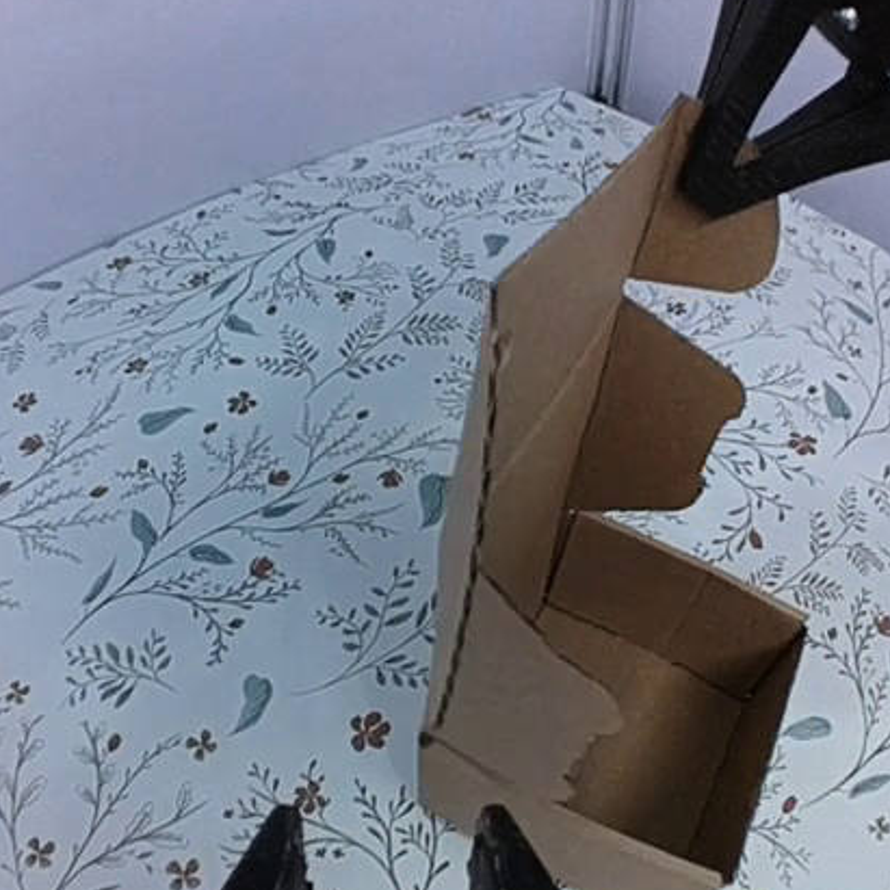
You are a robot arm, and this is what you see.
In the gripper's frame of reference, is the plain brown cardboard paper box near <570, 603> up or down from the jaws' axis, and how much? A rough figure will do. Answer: down: 0.09 meters
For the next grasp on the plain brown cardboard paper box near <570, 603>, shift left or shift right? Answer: right
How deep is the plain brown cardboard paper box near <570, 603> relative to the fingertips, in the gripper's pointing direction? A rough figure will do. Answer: 0.18 meters
